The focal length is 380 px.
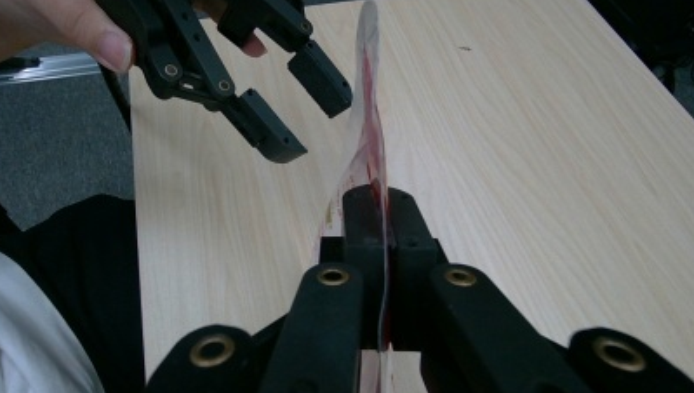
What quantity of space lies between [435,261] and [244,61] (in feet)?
1.284

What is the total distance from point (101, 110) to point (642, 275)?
4.141ft

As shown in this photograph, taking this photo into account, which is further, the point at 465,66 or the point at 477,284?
the point at 465,66

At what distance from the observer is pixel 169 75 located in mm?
155

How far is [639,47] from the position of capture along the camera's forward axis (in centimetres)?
129.4

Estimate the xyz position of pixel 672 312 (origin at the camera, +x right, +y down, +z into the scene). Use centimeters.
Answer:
(27.7, 9.9, 32.5)

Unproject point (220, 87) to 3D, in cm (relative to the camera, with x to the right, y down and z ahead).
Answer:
(-5.5, -4.7, 16.2)

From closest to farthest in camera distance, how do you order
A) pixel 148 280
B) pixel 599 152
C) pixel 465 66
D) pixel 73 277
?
1. pixel 148 280
2. pixel 73 277
3. pixel 599 152
4. pixel 465 66

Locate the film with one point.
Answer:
[367,89]

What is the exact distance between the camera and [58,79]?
110.7 cm

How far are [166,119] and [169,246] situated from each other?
0.134 m

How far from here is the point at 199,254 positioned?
31.0 cm

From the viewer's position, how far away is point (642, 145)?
0.407 meters

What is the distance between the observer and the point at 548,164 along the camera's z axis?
0.385 meters

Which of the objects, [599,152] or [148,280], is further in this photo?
[599,152]

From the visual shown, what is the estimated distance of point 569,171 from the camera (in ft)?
1.257

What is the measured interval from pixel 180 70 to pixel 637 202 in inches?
16.59

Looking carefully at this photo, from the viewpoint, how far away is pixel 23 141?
3.319 feet
